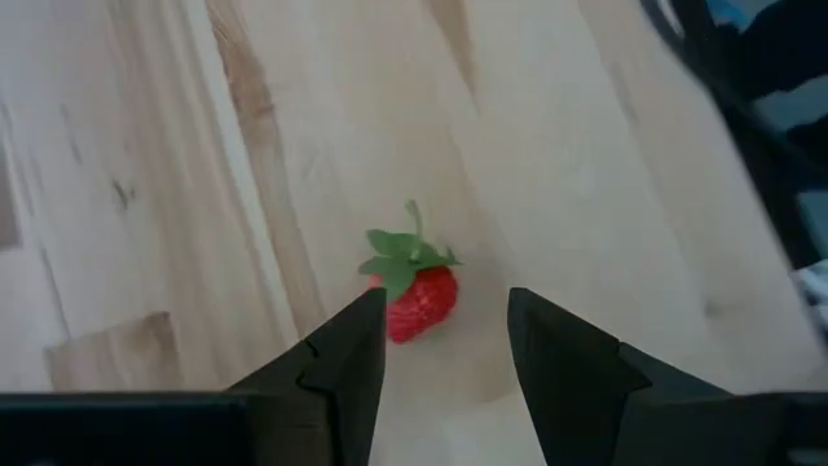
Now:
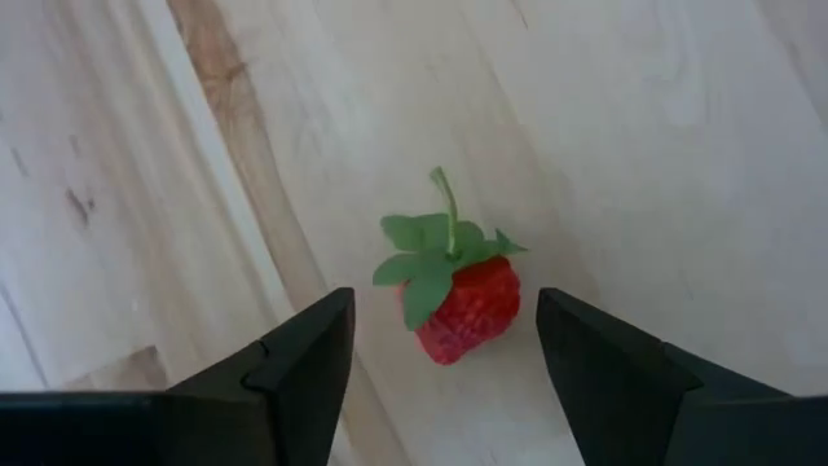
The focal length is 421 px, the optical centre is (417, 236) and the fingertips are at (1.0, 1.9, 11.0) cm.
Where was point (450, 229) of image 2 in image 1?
[415, 244]
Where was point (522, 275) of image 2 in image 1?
[460, 281]
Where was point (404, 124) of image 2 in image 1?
[386, 167]
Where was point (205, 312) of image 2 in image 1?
[214, 289]
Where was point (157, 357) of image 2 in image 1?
[169, 321]
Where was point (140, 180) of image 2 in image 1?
[176, 180]
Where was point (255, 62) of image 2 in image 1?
[281, 106]
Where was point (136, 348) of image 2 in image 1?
[151, 312]
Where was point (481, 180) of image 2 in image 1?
[438, 212]
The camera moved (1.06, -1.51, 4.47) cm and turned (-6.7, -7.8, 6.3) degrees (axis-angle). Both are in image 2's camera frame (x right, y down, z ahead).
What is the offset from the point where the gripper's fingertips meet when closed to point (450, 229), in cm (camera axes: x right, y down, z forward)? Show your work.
Match in image 1: (415, 244)
Lens distortion: small
With the camera's turn undone = (415, 244) rotated by (6.7, 7.8, -6.3) degrees = (471, 192)
Disparity in y = 192 - 229 = -37 px
Pixels from centre = 192 - 236 = -44 px
Depth = (focal length * move down - pixels from centre * move ahead) / disparity = (421 * (-1.51) - (-44) * 4.47) / (-37) = (-635.71 - (-196.68)) / (-37) = -439.03 / (-37) = 11.9 cm
Right of the camera = (x - centre x) * depth / focal length = (450 - 417) * 11.9 / 421 = 0.9 cm
Down from the camera = (y - centre y) * depth / focal length = (229 - 236) * 11.9 / 421 = -0.2 cm
Offset = (right, down, depth) - fingertips = (0.9, -0.2, 11.9) - (1.0, 1.9, 11.0) = (-0.1, -2.1, 0.9) cm
If I closed now, would that point be between the fingertips? no
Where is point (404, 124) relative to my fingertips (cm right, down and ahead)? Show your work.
Match in image 1: (386, 167)
Lens distortion: small
With the camera's turn undone = (386, 167) rotated by (6.7, 7.8, -6.3) degrees = (433, 116)
Disparity in x = 433 - 404 = 29 px
Pixels from centre = 433 - 417 = 16 px
Depth = (focal length * move right - pixels from centre * move ahead) / disparity = (421 * 1.06 - 16 * 4.47) / 29 = (446.26 - 71.52) / 29 = 374.74 / 29 = 12.9 cm
Right of the camera = (x - centre x) * depth / focal length = (404 - 417) * 12.9 / 421 = -0.4 cm
Down from the camera = (y - centre y) * depth / focal length = (124 - 236) * 12.9 / 421 = -3.4 cm
Offset = (right, down, depth) - fingertips = (-0.4, -3.4, 12.9) - (1.0, 1.9, 11.0) = (-1.4, -5.3, 1.9) cm
If I closed now, would that point be between the fingertips? no
